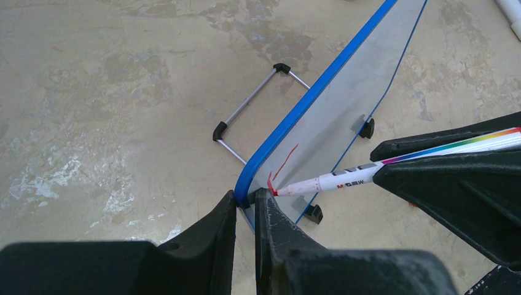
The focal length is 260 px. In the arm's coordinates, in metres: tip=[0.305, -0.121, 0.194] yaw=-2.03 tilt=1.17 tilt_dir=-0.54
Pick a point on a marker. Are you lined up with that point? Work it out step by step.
Marker: at (504, 139)
Spot straight below the gripper: (250, 193)
Error right in the image ≈ 0.101 m
Error up in the image ≈ 0.017 m
Image right, in the arm's axes = (cos(yaw), sin(yaw)) = (cos(-2.03), sin(-2.03)) = (-0.443, -0.896)
Image up, in the arm's axes = (-sin(yaw), cos(yaw)) = (0.896, -0.443)
Move = error right × image right + error up × image up = 0.101 × (-0.443, -0.896) + 0.017 × (0.896, -0.443) = (-0.030, -0.098) m
Target = tip + move = (0.305, -0.121) + (-0.030, -0.098) = (0.275, -0.219) m
Length of the move = √((-0.030)² + (-0.098)²) = 0.102 m
Lined up (within 0.02 m)? 0.102 ≥ 0.02, so no
